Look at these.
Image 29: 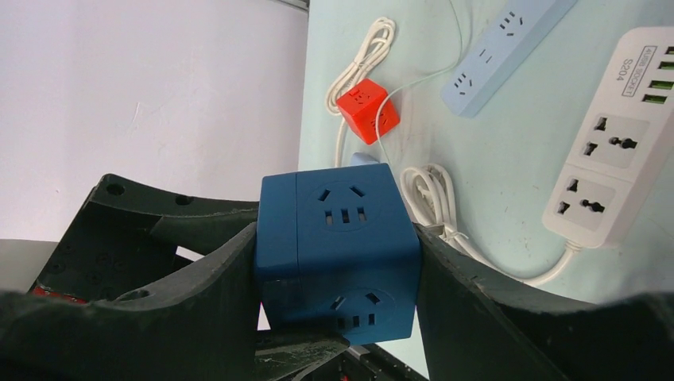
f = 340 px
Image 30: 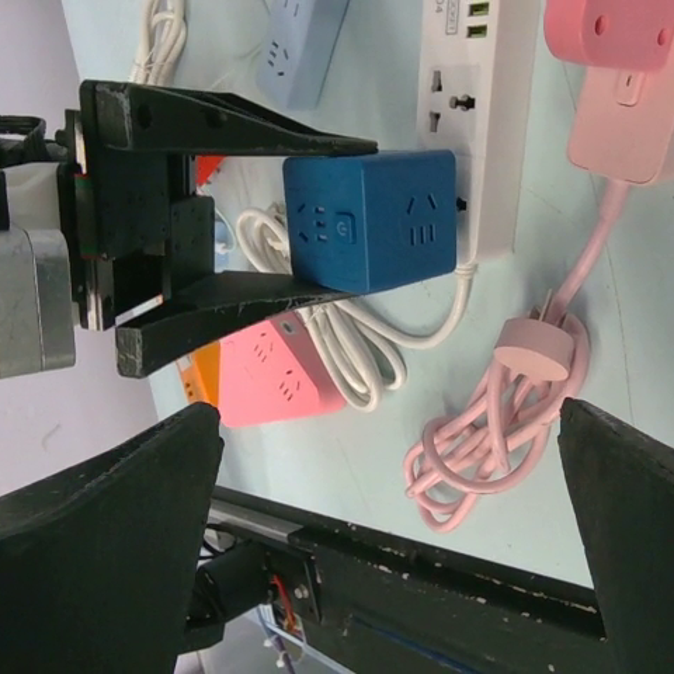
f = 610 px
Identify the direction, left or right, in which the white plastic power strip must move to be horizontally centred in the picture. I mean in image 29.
Left
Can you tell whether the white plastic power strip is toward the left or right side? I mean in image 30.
Right
